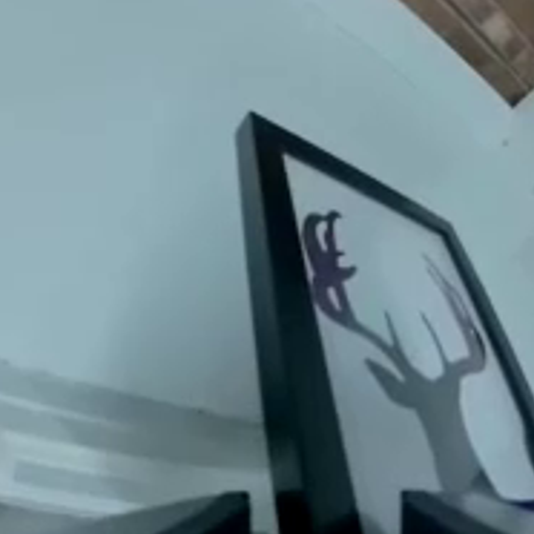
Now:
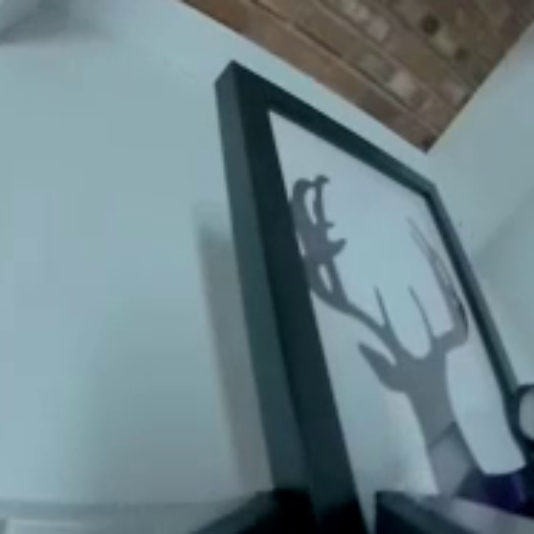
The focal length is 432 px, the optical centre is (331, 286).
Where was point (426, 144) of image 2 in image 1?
[514, 99]
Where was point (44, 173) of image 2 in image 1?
out of view
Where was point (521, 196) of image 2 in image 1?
out of view
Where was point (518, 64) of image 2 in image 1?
out of view
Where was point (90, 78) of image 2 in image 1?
out of view
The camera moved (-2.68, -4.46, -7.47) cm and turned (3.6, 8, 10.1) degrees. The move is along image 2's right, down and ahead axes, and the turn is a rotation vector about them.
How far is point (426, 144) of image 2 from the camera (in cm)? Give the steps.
Same point in image 1: (514, 99)
Lens distortion: too large to triangulate
Depth by eye ~ 92.1 cm
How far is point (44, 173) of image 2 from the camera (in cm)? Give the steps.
Same point in image 1: out of view, so can't triangulate
Depth by eye ~ 22.2 cm
